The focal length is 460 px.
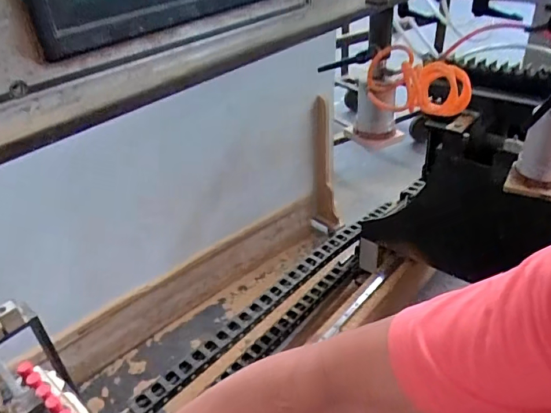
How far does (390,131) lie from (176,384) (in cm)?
83.5

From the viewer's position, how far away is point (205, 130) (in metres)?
1.30

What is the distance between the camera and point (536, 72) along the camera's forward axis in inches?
53.86

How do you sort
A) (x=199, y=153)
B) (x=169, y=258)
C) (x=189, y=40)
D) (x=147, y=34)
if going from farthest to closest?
1. (x=169, y=258)
2. (x=199, y=153)
3. (x=189, y=40)
4. (x=147, y=34)

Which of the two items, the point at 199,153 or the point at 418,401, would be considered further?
the point at 199,153

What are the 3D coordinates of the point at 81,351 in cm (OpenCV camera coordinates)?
(-63.0, 47.2, 149.1)

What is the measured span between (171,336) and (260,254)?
1.708 ft

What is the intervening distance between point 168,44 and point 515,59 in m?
1.47

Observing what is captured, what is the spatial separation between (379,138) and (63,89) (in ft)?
2.29

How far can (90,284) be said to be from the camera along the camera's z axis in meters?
1.66

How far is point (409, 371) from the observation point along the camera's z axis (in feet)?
1.01

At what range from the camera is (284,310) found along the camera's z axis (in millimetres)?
1614

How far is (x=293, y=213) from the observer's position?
2.04 metres

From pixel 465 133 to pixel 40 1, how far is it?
1357 millimetres

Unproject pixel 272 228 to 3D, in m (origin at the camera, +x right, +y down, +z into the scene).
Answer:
(-0.014, 0.095, 2.014)

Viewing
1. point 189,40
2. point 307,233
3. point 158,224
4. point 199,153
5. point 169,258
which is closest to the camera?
point 189,40

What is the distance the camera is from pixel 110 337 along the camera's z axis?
61.61 inches

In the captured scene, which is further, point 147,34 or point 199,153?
point 199,153

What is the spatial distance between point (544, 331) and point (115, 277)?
1644 millimetres

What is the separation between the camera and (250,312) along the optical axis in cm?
137.8

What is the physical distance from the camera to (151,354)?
163.9 cm

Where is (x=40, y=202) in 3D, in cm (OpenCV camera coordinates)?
(-64.6, -1.0, 125.7)

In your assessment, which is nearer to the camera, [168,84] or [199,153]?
[168,84]
